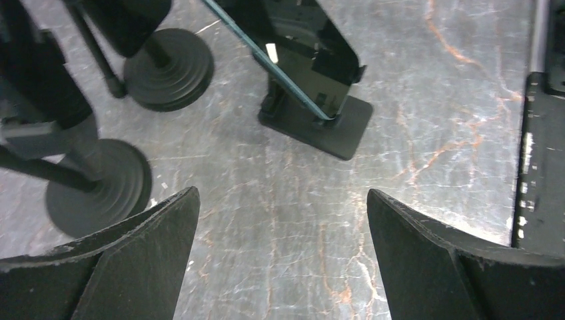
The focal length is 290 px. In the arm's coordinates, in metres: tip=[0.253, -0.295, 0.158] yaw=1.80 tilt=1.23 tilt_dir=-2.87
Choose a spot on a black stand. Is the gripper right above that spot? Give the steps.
Black stand: pixel (169, 70)
Spot straight below the gripper: (301, 230)
Offset right in the picture ≈ -0.149 m
Offset up in the picture ≈ 0.184 m
Picture right, in the arm's axes = (cos(yaw), sin(yaw)) = (cos(1.80), sin(1.80)) = (-0.227, 0.974)
Picture up, in the arm's axes = (-sin(yaw), cos(yaw)) = (-0.974, -0.227)
Move = offset right · picture right + offset up · picture up = -0.149 · (-0.227, 0.974) + 0.184 · (-0.974, -0.227) = (-0.145, -0.187) m
Goal = tip + move = (0.253, -0.295) + (-0.145, -0.187) = (0.108, -0.482) m
Distance to move = √((-0.145)² + (-0.187)²) = 0.237 m
Lined up (within 0.02 m)? 0.237 ≥ 0.02, so no
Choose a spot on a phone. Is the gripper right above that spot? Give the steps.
Phone: pixel (287, 30)
Spot straight below the gripper: (301, 230)
Offset right in the picture ≈ 0.001 m
Offset up in the picture ≈ 0.133 m
Picture right, in the arm's axes = (cos(yaw), sin(yaw)) = (cos(1.80), sin(1.80)) = (-0.227, 0.974)
Picture up, in the arm's axes = (-sin(yaw), cos(yaw)) = (-0.974, -0.227)
Move = offset right · picture right + offset up · picture up = 0.001 · (-0.227, 0.974) + 0.133 · (-0.974, -0.227) = (-0.130, -0.029) m
Goal = tip + move = (0.253, -0.295) + (-0.130, -0.029) = (0.123, -0.324) m
Distance to move = √((-0.130)² + (-0.029)²) = 0.133 m
Lined up (within 0.02 m)? 0.133 ≥ 0.02, so no
